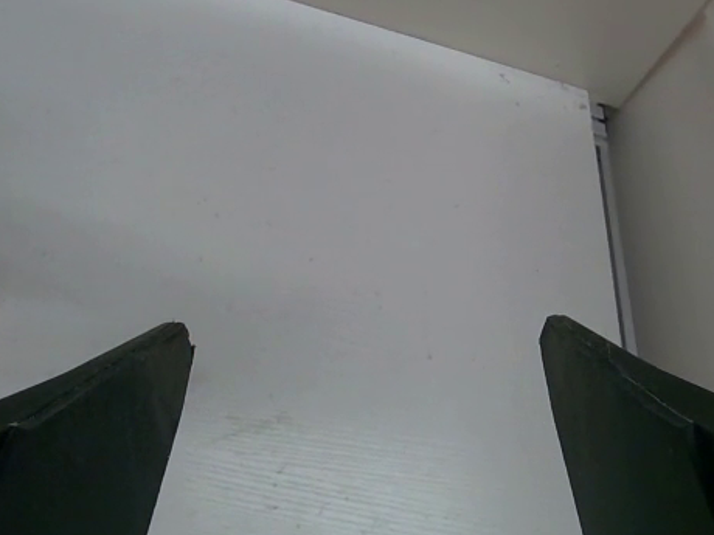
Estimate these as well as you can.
I need the depth offset of the point at [474, 219] relative to the point at [385, 470], please. Roughly is fine. Spell it out.
=> thirteen centimetres
What's the distance from my viewpoint to the point at [193, 380]? Roughly is fine. Spell it out.
=> forty-three centimetres
Which is closest to the camera between the point at [135, 65] and the point at [6, 272]?
=> the point at [6, 272]
